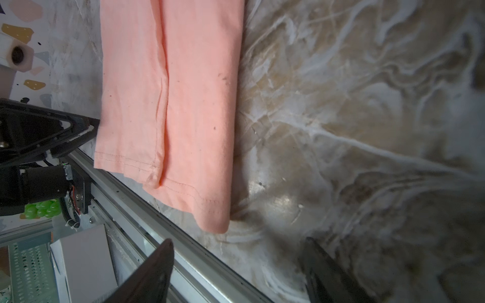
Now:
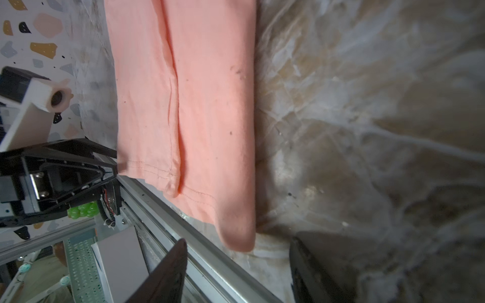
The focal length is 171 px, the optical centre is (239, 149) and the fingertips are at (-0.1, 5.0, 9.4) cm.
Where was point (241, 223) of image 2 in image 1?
[218, 209]
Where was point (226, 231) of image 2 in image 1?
[204, 218]
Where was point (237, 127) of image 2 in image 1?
[220, 123]
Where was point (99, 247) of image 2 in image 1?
[62, 244]
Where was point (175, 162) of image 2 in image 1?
[159, 155]
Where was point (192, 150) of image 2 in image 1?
[176, 144]
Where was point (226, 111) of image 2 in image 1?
[212, 109]
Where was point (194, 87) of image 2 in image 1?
[184, 88]
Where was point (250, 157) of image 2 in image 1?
[229, 150]
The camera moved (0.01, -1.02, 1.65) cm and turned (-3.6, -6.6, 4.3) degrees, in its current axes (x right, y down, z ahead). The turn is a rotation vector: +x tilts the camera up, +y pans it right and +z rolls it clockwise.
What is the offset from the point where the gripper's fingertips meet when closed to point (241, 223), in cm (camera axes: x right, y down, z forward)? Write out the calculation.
In image 1: (218, 209)
Lens distortion: small
With the camera's turn undone = (218, 209) rotated by (3.6, 6.6, -4.3) degrees = (242, 197)
Disparity in y = 197 - 223 = -26 px
Pixels from centre = 197 - 149 = 48 px
Depth = (focal length × move down - pixels from centre × move ahead) / disparity = (171 × (-1.02) - 48 × 1.65) / (-26) = (-174.42 - 79.2) / (-26) = -253.62 / (-26) = 9.8 cm
Right of the camera ≈ 0.1 cm
Down from the camera ≈ 3.9 cm
From the fingertips = (right, down, depth) - fingertips = (0.1, 3.9, 9.8) - (-0.1, 5.0, 9.4) = (0.2, -1.1, 0.4) cm
Between the fingers? maybe
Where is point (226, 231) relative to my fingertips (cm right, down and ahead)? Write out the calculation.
In image 1: (204, 218)
Lens distortion: small
With the camera's turn undone = (204, 218) rotated by (3.6, 6.6, -4.3) degrees = (229, 206)
Disparity in y = 206 - 231 = -25 px
Pixels from centre = 206 - 149 = 57 px
Depth = (focal length × move down - pixels from centre × move ahead) / disparity = (171 × (-1.02) - 57 × 1.65) / (-25) = (-174.42 - 94.05) / (-25) = -268.47 / (-25) = 10.7 cm
Right of the camera ≈ -0.8 cm
Down from the camera ≈ 4.8 cm
From the fingertips = (right, down, depth) - fingertips = (-0.8, 4.8, 10.7) - (-0.1, 5.0, 9.4) = (-0.7, -0.2, 1.3) cm
Between the fingers? maybe
